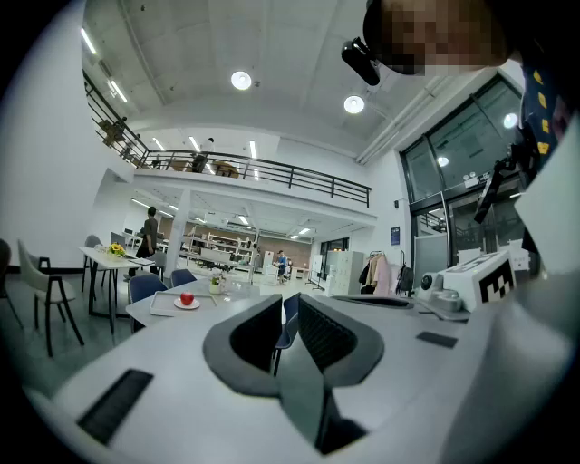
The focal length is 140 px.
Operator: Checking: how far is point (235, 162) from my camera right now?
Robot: 11.5 feet.
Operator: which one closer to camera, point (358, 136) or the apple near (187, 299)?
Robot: The apple near (187, 299).
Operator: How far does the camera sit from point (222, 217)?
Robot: 10.5 feet.
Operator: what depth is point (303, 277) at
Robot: 21.9 feet.
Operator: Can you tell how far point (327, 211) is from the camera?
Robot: 11.5 feet.
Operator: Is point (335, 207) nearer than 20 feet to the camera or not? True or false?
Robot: True.
